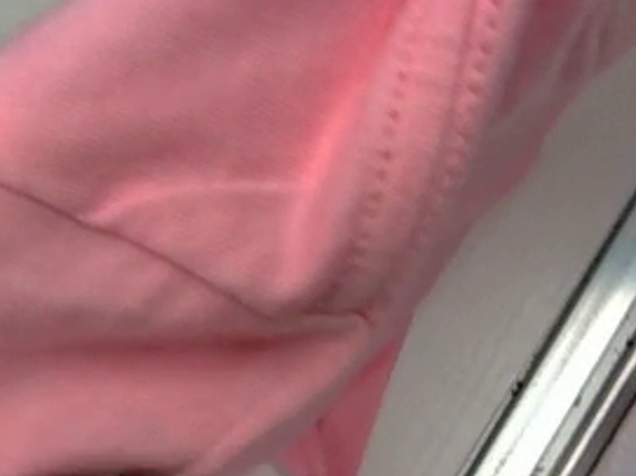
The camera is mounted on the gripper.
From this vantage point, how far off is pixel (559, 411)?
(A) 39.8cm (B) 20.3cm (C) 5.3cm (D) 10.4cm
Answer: A
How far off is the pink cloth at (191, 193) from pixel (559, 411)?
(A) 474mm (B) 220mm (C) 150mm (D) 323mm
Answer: D
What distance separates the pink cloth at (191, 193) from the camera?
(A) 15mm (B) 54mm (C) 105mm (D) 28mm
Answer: C
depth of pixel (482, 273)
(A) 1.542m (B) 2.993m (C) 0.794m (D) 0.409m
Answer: D
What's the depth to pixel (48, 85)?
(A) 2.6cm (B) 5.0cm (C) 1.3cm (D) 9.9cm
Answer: D
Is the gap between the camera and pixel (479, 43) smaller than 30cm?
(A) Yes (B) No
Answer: A
